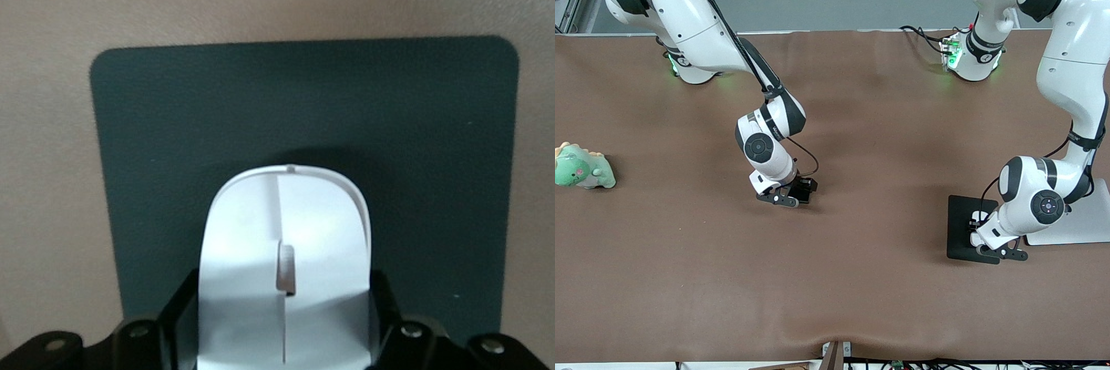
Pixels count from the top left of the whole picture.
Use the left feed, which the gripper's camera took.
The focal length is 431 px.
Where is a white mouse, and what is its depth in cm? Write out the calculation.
Position in the image: (285, 238)
Edge pixels: (198, 284), (369, 284)
Size in the image = 369 - 198 = 171 px
Actual size: about 5.4 cm
Depth = focal length * actual size / size in the image = 431 * 5.4 / 171 = 13.6 cm
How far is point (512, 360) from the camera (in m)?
0.10
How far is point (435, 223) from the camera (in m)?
0.18
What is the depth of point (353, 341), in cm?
13.7
